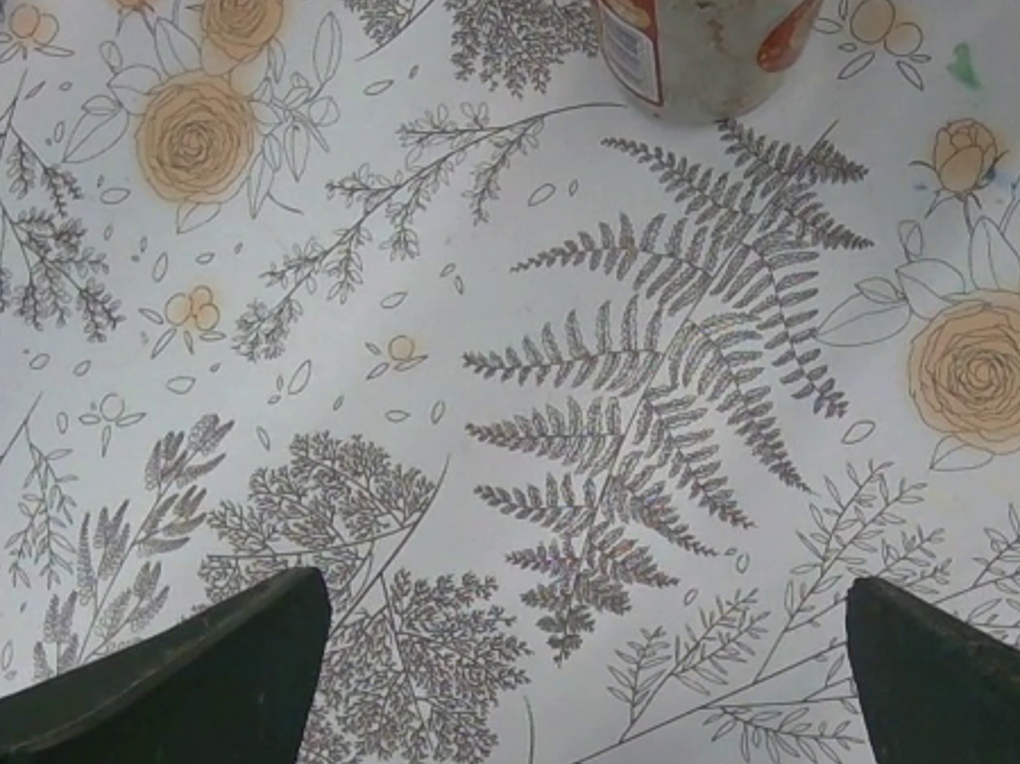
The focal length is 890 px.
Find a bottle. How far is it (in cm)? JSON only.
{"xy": [708, 14], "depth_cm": 18.8}
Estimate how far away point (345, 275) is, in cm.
25.8
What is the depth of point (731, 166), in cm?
24.1
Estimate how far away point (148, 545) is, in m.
0.268
